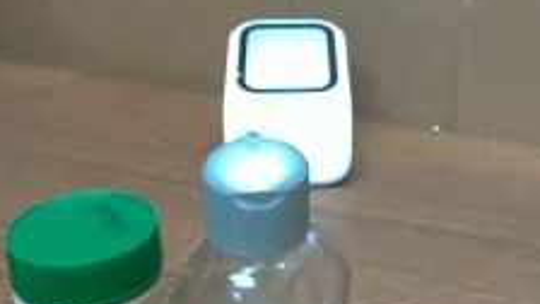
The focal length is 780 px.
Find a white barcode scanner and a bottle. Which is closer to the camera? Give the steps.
White barcode scanner: at (285, 66), depth: about 57.3 cm
Bottle: at (259, 297), depth: about 22.8 cm
Comparison: 22.8 < 57.3
Closer to the camera: bottle
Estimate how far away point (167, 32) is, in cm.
74.2
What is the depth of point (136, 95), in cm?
73.4
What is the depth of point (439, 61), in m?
0.639
